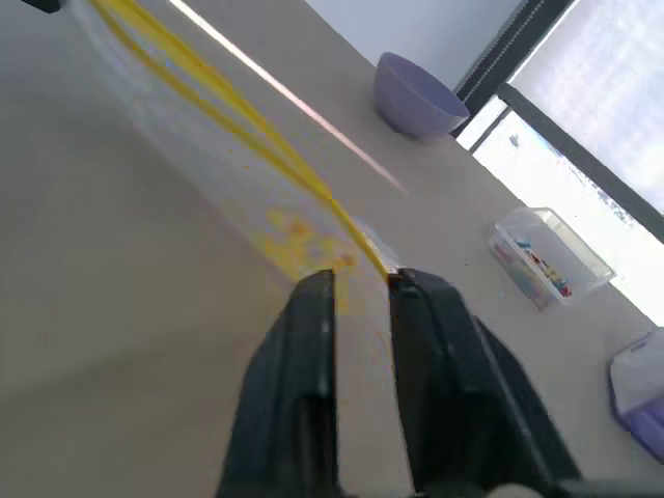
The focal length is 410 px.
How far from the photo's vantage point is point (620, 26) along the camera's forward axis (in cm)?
69.6

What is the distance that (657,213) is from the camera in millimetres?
667

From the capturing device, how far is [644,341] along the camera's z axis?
14.60 inches

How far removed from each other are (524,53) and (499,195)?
15.45 inches

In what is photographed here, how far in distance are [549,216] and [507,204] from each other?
10.1 centimetres

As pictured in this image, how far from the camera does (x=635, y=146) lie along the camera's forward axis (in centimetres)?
68.5

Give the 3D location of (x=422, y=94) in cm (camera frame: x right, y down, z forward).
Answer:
(13.3, -21.0, 55.7)

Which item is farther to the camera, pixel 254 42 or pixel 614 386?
pixel 254 42

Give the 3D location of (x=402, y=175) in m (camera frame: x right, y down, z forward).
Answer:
(0.081, -0.076, 0.433)

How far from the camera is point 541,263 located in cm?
42.7

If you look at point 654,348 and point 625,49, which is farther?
point 625,49

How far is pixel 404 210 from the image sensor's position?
0.385 metres

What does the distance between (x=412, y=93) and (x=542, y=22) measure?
1.605ft

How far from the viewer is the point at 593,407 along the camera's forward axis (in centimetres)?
32.3

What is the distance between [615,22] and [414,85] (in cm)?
44.8

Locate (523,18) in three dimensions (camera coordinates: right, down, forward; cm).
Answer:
(37.4, -43.4, 76.2)

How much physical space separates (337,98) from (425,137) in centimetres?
11.7

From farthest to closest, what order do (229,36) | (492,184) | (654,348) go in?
(492,184) > (229,36) > (654,348)

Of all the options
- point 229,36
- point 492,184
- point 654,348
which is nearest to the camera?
point 654,348

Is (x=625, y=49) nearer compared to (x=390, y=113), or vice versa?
(x=390, y=113)

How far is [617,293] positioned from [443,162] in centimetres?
30.1

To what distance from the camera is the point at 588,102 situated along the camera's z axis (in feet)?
2.410

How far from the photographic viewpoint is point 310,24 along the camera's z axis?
2.152 feet
